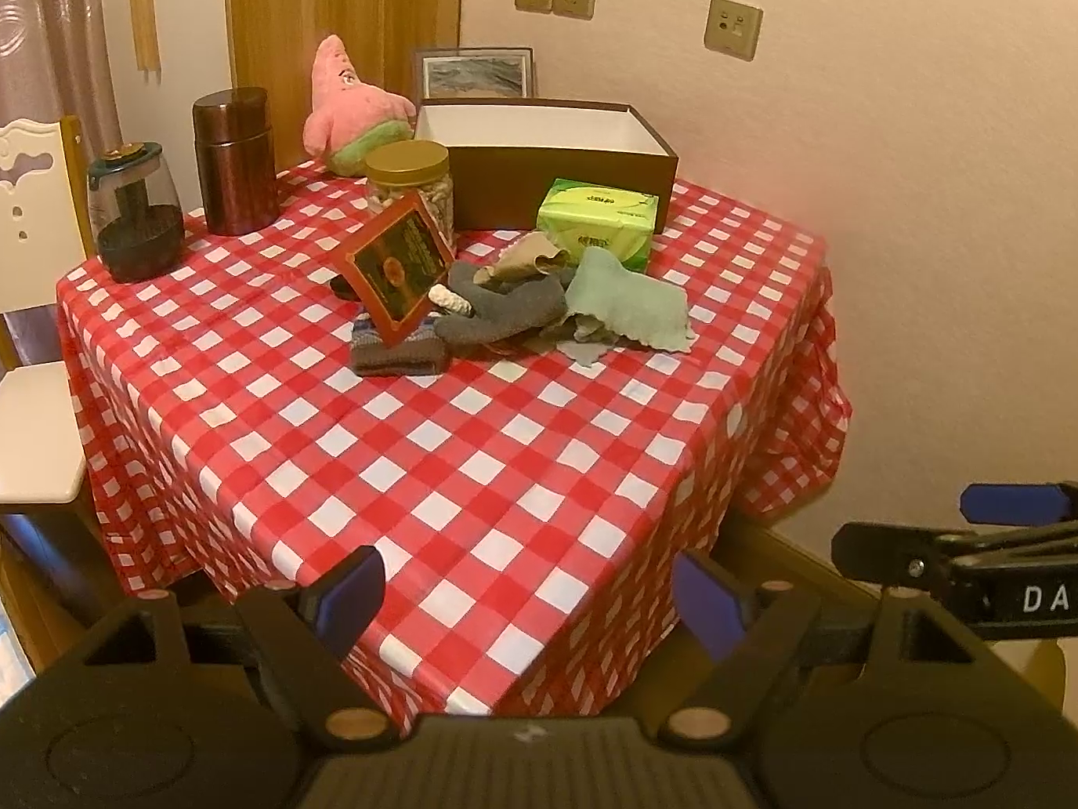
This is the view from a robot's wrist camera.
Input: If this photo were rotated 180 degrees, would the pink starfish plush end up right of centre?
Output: Yes
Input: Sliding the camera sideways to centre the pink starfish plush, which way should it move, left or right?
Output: Left
